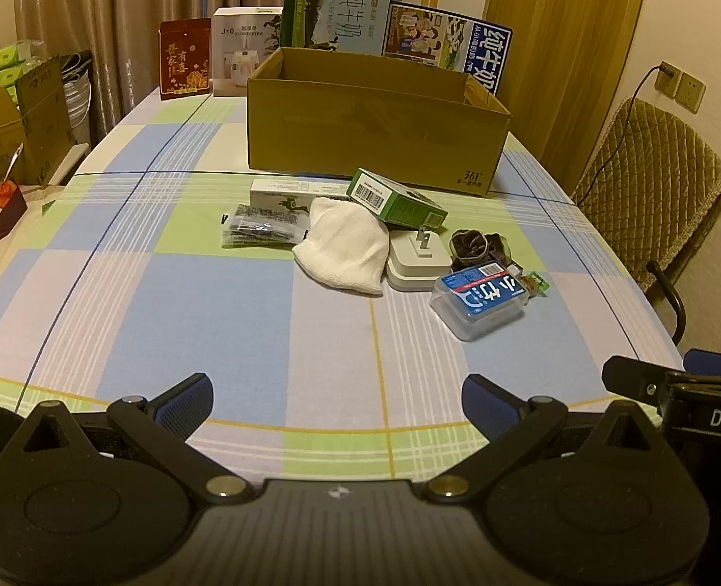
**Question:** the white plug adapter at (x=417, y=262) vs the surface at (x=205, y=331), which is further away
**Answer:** Looks like the white plug adapter at (x=417, y=262).

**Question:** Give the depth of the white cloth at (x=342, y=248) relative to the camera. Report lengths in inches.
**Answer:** Roughly 13.6 inches.

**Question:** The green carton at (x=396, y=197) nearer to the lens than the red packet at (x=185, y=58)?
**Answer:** yes

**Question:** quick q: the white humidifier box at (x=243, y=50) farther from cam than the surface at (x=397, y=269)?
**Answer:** yes

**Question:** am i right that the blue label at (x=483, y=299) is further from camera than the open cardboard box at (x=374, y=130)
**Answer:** no

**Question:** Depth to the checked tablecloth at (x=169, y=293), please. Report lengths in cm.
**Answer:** The camera is 31.1 centimetres from the checked tablecloth at (x=169, y=293).

